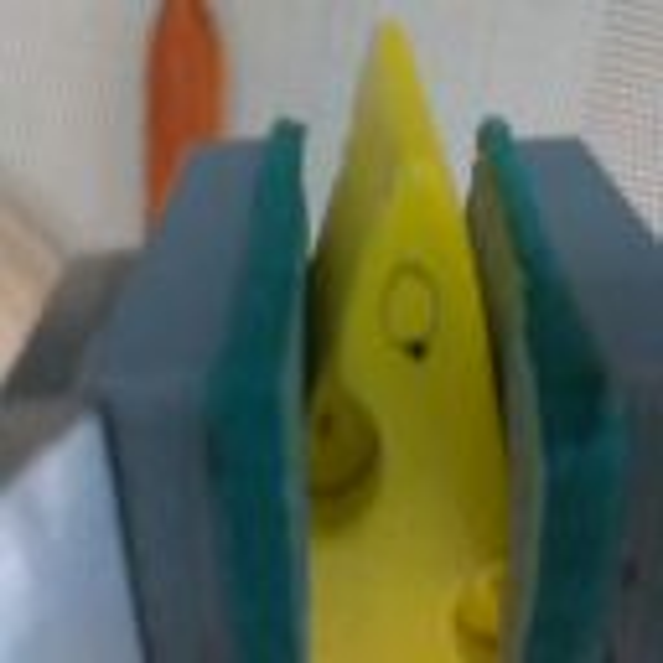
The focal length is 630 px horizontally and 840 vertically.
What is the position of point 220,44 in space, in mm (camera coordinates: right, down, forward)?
(-29, -58, 168)

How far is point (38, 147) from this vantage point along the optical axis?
177 millimetres

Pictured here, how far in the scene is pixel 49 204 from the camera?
0.181 meters

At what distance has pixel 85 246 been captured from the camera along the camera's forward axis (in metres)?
0.184

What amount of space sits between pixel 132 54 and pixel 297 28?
45 millimetres

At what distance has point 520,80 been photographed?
17.4 cm

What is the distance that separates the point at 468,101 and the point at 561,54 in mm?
26

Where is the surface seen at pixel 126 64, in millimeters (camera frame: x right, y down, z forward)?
(-55, -55, 172)

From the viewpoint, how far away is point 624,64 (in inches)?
6.89

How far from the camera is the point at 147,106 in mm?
169

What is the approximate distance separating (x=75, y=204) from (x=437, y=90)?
0.344 ft

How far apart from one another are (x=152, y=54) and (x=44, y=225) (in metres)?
0.049

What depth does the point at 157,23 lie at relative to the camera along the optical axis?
0.540 ft

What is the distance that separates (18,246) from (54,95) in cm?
3.3

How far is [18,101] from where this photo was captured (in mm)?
174

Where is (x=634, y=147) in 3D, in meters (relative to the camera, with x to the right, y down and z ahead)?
(0.086, -0.041, 0.181)

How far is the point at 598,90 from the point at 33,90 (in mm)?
155

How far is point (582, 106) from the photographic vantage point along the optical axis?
0.581ft
